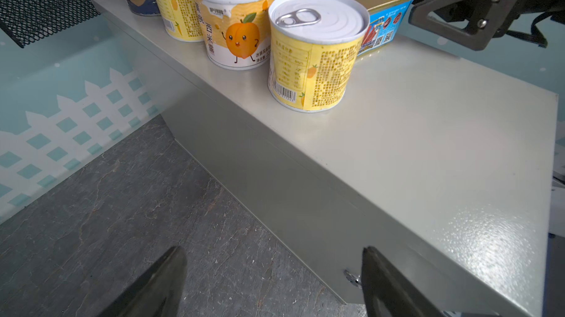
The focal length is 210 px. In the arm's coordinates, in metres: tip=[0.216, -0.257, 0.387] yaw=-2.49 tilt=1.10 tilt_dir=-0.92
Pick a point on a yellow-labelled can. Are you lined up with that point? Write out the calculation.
Yellow-labelled can: at (319, 22)
Going straight down, the gripper lands at: (269, 295)
Offset right in the picture ≈ 0.038 m
Offset up in the picture ≈ 0.141 m
Picture right, in the arm's axes = (cos(yaw), sin(yaw)) = (cos(-2.49), sin(-2.49)) = (-0.795, -0.606)
Picture up, in the arm's axes = (-sin(yaw), cos(yaw)) = (0.606, -0.795)
Move = offset right × picture right + offset up × picture up = 0.038 × (-0.795, -0.606) + 0.141 × (0.606, -0.795) = (0.055, -0.135) m
Goal = tip + move = (0.216, -0.257) + (0.055, -0.135) = (0.271, -0.392) m
Length of the move = √(0.055² + (-0.135)²) = 0.146 m
Lined up (within 0.02 m)? 0.146 ≥ 0.02, so no
